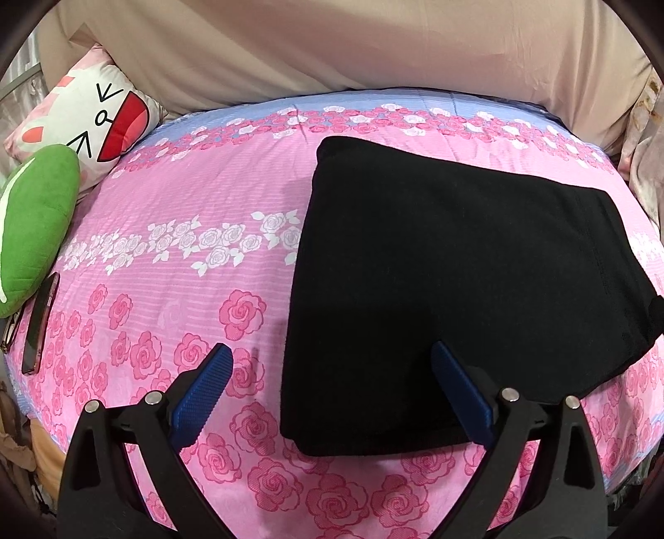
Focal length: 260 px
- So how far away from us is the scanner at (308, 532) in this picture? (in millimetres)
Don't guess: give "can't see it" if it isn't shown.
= can't see it
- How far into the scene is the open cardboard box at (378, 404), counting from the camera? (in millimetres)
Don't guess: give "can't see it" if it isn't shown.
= can't see it
